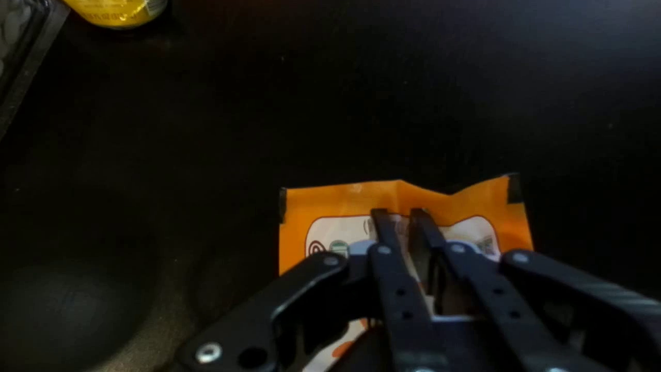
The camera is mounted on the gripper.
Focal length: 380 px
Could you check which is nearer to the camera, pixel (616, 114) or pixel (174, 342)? Pixel (174, 342).
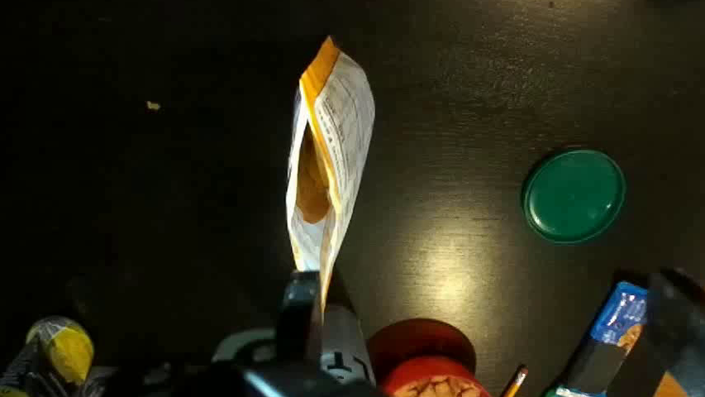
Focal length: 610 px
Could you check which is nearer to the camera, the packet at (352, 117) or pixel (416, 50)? The packet at (352, 117).
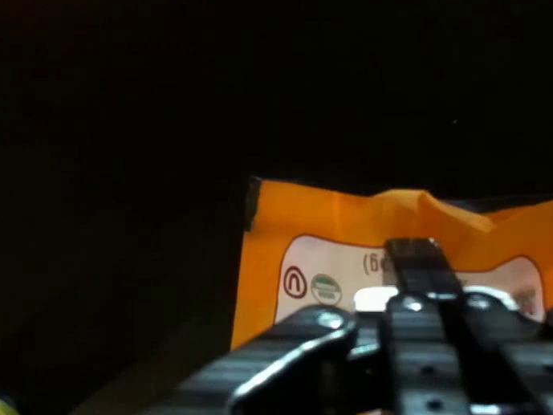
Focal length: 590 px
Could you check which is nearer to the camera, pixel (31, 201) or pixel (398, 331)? Pixel (398, 331).
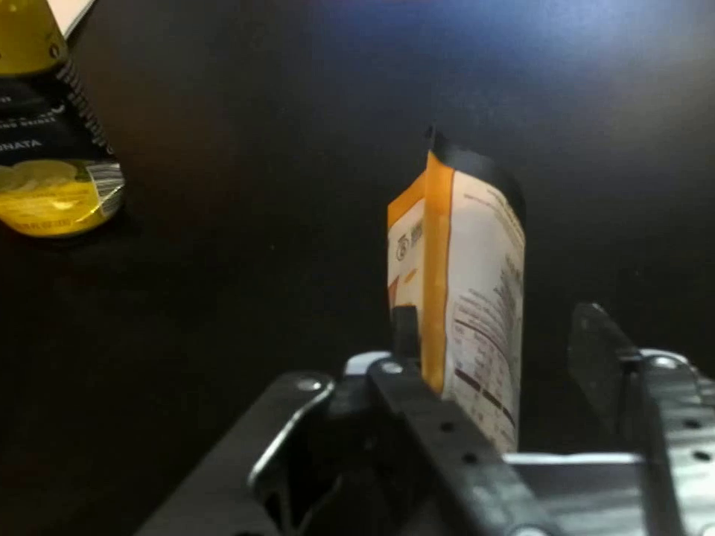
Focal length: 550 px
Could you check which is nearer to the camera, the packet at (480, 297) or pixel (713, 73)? The packet at (480, 297).
